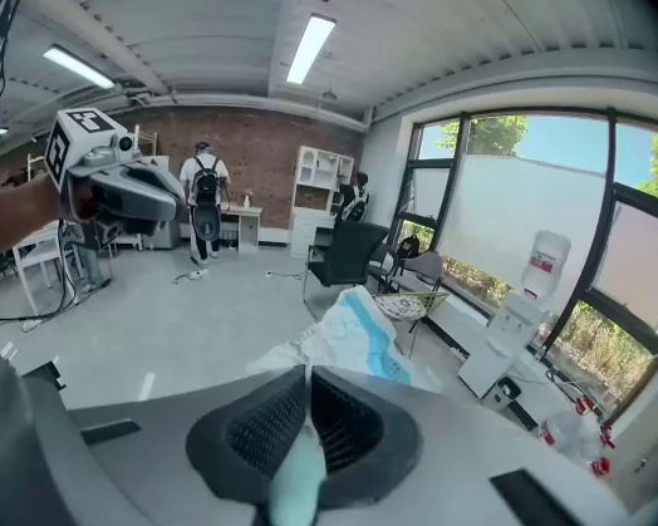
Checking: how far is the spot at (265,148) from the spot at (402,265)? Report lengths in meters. ~3.461 m
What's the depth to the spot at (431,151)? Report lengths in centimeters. That's 285.4 cm.
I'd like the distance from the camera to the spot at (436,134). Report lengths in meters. Roughly 2.696 m.
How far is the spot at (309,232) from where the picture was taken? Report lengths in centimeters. The spot at (309,232) sits about 370.0 cm away.
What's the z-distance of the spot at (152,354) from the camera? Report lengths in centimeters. Roughly 102.3 cm.
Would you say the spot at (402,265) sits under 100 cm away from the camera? No.
